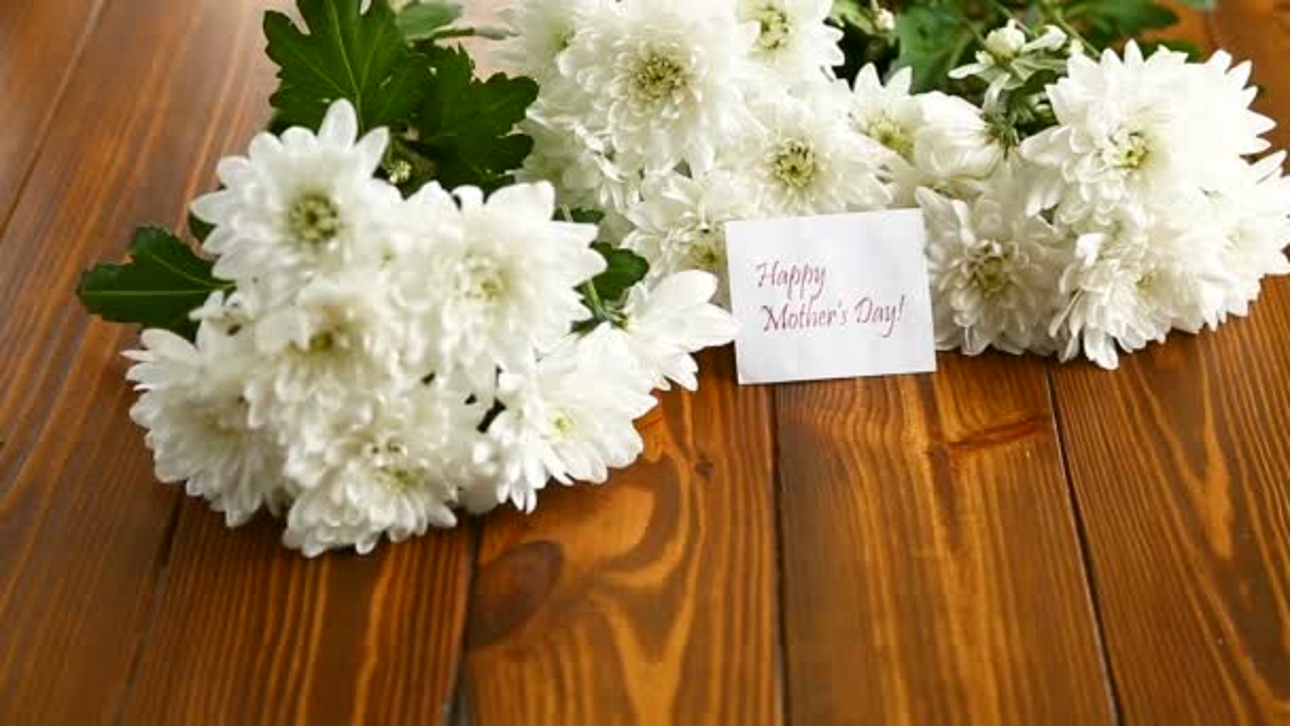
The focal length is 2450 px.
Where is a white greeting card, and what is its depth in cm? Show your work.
Position in the image: (830, 296)
Opposite edges: (730, 298), (930, 296)
Apparent size = √((930 − 730)² + (298 − 296)²) = 200 px
Real size ≈ 7.5 cm
Depth = focal length × real size / apparent size = 2450 × 7.5 / 200 = 91.9 cm
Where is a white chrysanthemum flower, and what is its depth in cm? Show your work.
Position in the image: (1142, 132)
Opposite edges: (1030, 160), (1250, 100)
Apparent size = √((1250 − 1030)² + (160 − 100)²) = 228 px
Real size ≈ 8.1 cm
Depth = focal length × real size / apparent size = 2450 × 8.1 / 228 = 87.0 cm
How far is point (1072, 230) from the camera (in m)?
0.891
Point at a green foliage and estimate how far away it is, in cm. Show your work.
Position in the image: (151, 285)
Opposite edges: (77, 294), (228, 283)
Apparent size = √((228 − 77)² + (294 − 283)²) = 151 px
Real size ≈ 5.1 cm
Depth = focal length × real size / apparent size = 2450 × 5.1 / 151 = 82.7 cm
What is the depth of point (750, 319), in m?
0.917
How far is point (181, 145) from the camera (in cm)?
107.2
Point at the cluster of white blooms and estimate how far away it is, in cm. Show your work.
Position in the image: (402, 349)
Opposite edges: (134, 353), (733, 332)
Apparent size = √((733 − 134)² + (353 − 332)²) = 599 px
Real size ≈ 19.5 cm
Depth = focal length × real size / apparent size = 2450 × 19.5 / 599 = 79.8 cm
